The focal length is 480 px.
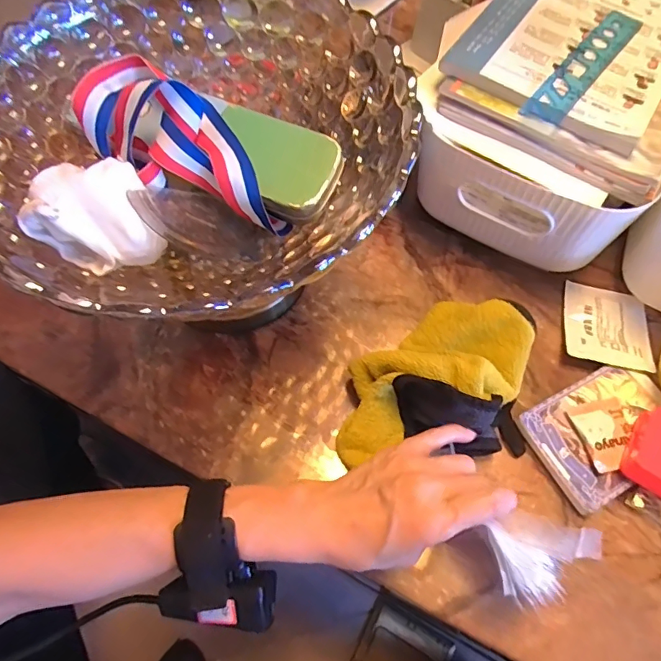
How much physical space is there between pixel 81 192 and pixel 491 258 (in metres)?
0.368

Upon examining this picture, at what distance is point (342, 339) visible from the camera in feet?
1.417

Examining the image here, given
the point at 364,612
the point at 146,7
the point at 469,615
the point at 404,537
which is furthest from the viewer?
the point at 364,612

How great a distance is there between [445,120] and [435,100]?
2.6 centimetres

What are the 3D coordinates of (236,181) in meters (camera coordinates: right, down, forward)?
(-0.060, -0.096, 0.308)

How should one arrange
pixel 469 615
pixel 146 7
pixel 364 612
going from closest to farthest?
pixel 469 615 → pixel 146 7 → pixel 364 612

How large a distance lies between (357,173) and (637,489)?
317 mm

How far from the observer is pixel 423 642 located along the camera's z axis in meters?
0.683

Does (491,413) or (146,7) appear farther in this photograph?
(146,7)

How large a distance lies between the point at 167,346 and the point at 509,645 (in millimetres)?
358

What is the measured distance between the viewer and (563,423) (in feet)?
1.266

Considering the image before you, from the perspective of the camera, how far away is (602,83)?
1.308ft

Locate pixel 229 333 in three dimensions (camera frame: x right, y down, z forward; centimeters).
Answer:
(-9.4, 0.3, 45.0)

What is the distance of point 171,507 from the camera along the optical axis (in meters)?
0.288

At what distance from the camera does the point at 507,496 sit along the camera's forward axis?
29.1cm

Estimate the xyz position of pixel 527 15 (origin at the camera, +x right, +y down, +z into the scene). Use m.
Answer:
(0.175, -0.281, 0.430)

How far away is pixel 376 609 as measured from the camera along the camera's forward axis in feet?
2.311

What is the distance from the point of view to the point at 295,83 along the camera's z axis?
0.382 metres

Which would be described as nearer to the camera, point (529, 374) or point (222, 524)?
point (222, 524)

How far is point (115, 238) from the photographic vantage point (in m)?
0.291

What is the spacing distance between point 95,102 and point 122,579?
29.0 centimetres

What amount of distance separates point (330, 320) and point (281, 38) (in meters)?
0.233
